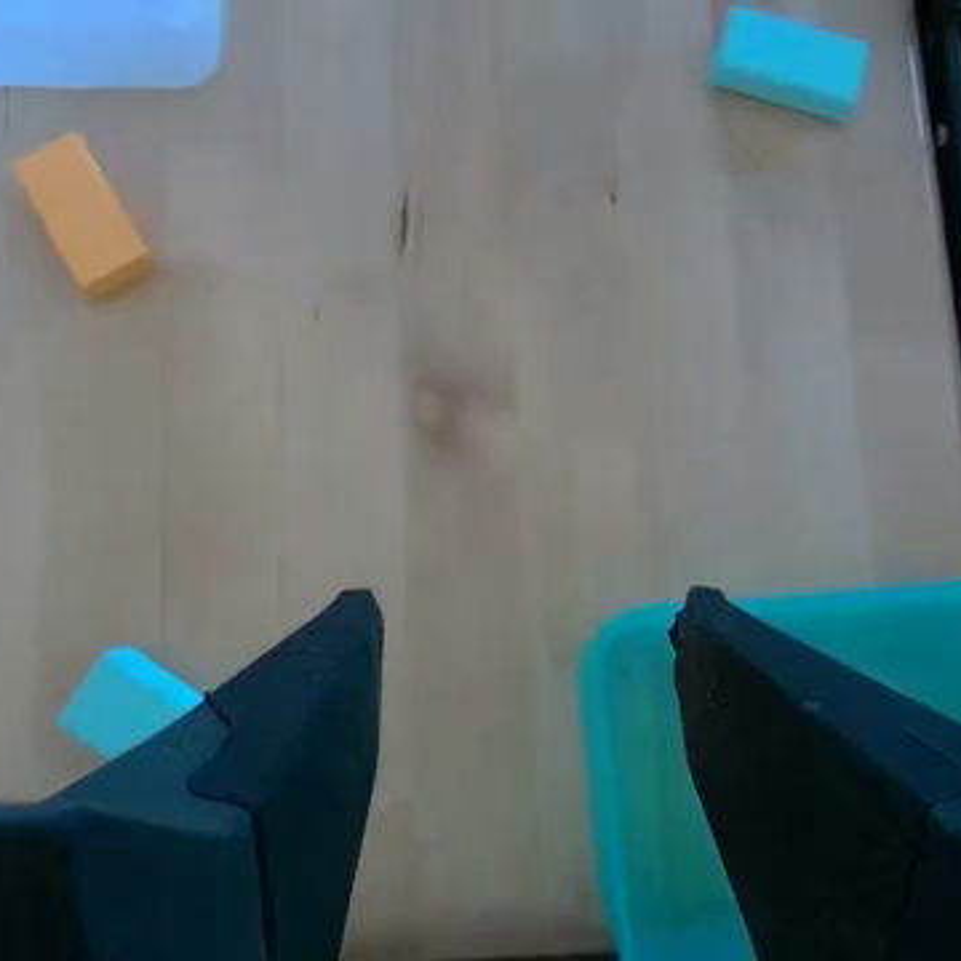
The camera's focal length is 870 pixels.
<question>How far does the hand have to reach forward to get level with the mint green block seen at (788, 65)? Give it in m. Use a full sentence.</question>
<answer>The gripper's remaining advance to be level with the mint green block seen at (788, 65) is 0.321 metres.</answer>
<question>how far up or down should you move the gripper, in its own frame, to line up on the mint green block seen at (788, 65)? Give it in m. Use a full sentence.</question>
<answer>The up/down move of the end effector in its own frame that lines it up with the mint green block seen at (788, 65) is 0.102 metres up.</answer>
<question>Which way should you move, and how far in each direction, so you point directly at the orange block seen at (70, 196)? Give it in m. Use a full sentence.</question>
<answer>For the TCP to aim directly at the orange block seen at (70, 196), the required in-plane correction is 0.155 metres to the left and 0.049 metres up.</answer>
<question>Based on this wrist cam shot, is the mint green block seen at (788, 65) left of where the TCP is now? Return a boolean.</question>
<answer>false</answer>
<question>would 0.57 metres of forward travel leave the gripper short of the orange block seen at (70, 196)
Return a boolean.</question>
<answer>false</answer>
